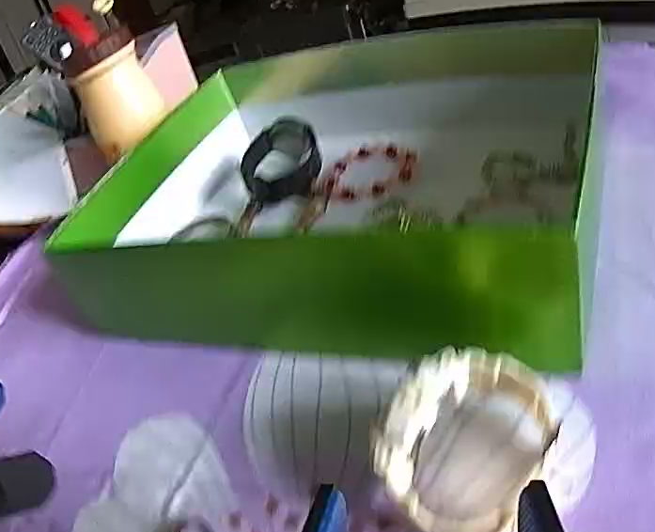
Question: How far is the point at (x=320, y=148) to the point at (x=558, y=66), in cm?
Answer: Close to 18 cm.

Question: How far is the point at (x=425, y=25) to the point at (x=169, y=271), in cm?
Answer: Close to 176 cm.

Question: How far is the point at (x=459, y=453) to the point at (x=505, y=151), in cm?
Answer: Close to 20 cm.

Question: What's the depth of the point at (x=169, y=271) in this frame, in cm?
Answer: About 26 cm from the camera.

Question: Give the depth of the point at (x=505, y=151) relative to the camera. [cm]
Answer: 34 cm, roughly.

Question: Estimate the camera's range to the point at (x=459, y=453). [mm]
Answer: Approximately 201 mm.

